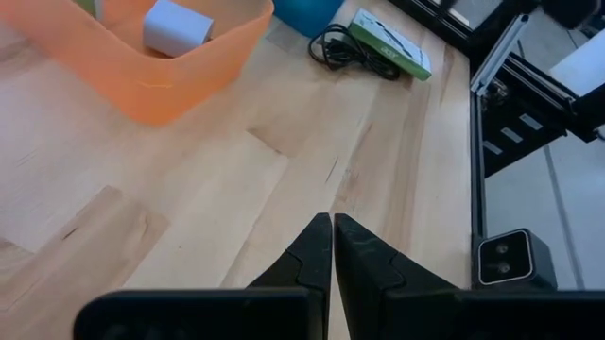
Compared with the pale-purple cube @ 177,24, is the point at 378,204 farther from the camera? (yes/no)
yes

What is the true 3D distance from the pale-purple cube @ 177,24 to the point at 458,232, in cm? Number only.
30.5

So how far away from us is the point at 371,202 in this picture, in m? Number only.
0.264

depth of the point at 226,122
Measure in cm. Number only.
24.0

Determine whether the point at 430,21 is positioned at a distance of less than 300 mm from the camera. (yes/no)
no

